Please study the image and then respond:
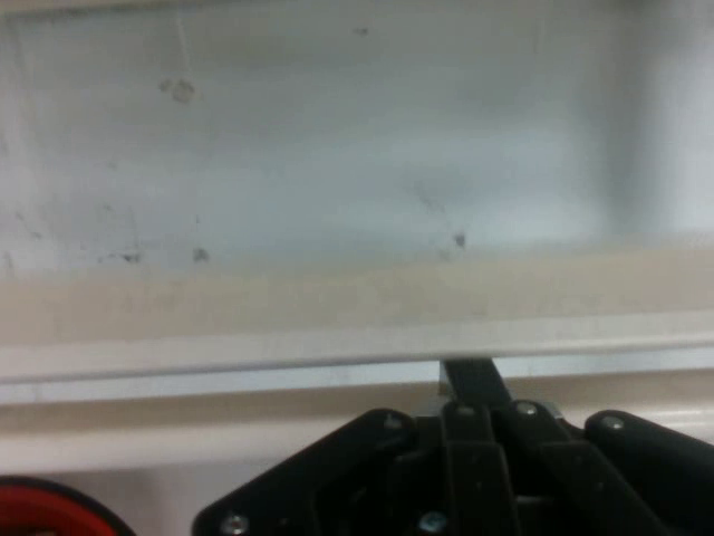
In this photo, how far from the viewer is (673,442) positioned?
0.12 meters

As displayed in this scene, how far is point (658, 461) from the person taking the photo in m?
0.12

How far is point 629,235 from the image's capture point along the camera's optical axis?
0.25 meters

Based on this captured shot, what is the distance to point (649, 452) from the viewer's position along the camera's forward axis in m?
0.12

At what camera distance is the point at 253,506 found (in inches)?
4.14

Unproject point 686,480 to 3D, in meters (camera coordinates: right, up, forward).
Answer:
(0.058, -0.038, 0.120)

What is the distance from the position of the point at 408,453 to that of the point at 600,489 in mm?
36

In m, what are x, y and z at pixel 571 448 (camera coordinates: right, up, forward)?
(0.036, -0.031, 0.115)

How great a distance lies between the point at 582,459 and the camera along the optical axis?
0.11m

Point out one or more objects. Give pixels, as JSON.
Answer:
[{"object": "bar", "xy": [336, 341]}]

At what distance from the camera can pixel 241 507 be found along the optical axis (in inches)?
4.13

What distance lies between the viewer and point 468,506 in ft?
0.33
